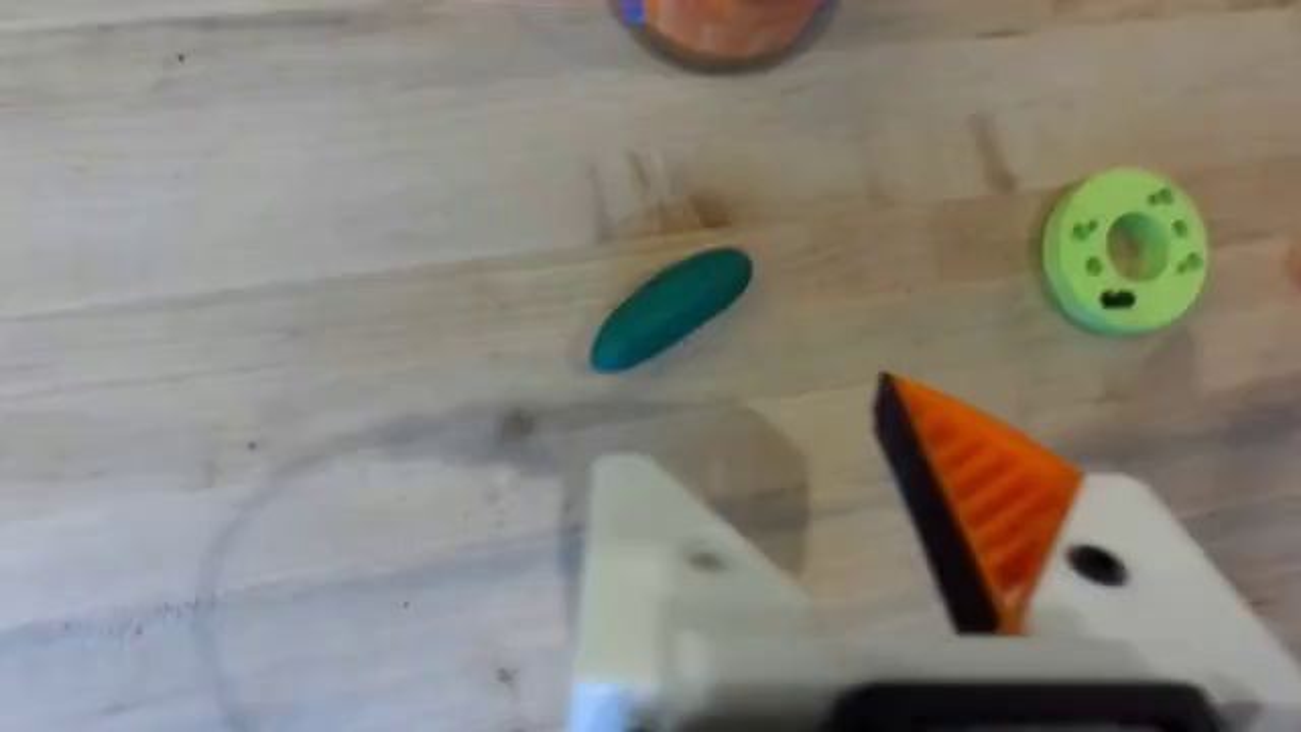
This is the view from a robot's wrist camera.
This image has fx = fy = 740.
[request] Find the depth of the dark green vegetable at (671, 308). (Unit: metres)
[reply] About 0.352 m.
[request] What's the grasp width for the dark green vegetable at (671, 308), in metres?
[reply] 0.032 m wide.
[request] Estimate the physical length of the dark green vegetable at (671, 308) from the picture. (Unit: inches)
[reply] I make the dark green vegetable at (671, 308) about 3.6 in.
